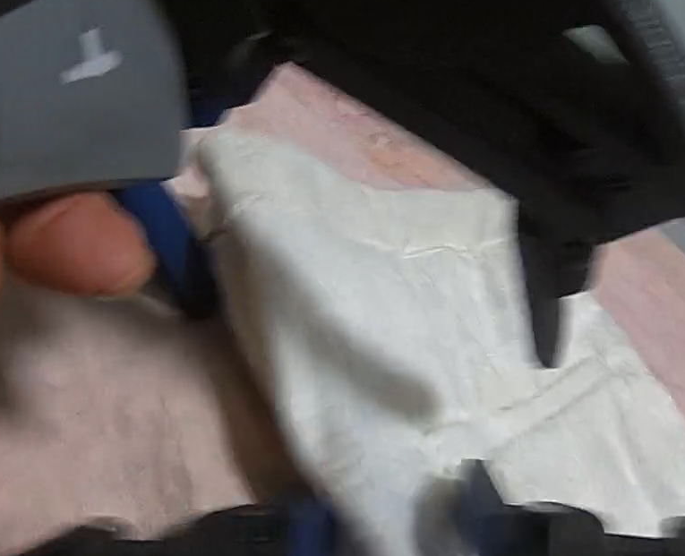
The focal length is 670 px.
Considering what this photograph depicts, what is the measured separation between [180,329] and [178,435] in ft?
0.153

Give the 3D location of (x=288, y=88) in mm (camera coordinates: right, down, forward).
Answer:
(-41, -139, 473)

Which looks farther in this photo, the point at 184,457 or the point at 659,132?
the point at 184,457

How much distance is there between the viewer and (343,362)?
0.176 m

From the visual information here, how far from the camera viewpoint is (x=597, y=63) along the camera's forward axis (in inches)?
3.94

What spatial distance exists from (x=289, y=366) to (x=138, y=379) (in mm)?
58

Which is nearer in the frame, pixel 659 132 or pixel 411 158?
pixel 659 132

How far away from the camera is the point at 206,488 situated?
17.7 cm

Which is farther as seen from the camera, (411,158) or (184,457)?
(411,158)

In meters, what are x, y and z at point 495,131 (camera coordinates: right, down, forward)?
(0.027, -0.026, 0.114)

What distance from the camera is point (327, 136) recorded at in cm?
43.5

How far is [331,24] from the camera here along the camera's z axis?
0.349 feet

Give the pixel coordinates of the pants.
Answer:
[405,303]

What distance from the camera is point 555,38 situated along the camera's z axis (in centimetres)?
9.5

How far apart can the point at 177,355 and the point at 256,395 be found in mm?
29

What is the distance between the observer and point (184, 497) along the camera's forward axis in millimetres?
171

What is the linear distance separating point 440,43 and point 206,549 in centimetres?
8.4

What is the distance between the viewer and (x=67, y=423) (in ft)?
0.558
